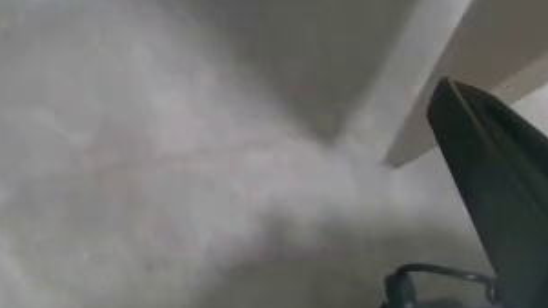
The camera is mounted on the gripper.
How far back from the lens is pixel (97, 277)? about 27.1 inches
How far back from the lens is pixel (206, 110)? about 29.3 inches
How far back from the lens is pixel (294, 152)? about 29.4 inches
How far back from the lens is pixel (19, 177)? about 27.2 inches
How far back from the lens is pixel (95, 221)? about 27.5 inches
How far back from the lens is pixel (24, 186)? about 27.2 inches
